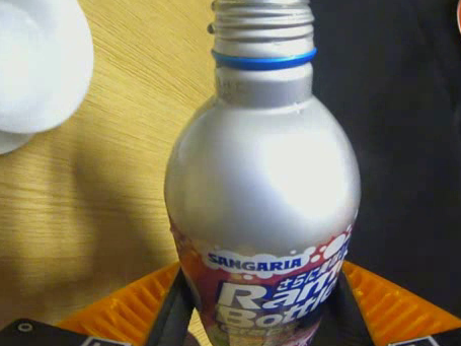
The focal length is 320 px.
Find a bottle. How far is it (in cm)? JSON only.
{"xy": [261, 171], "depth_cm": 7.7}
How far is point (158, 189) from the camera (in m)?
0.275
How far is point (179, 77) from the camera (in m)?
0.355
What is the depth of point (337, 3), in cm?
53.6
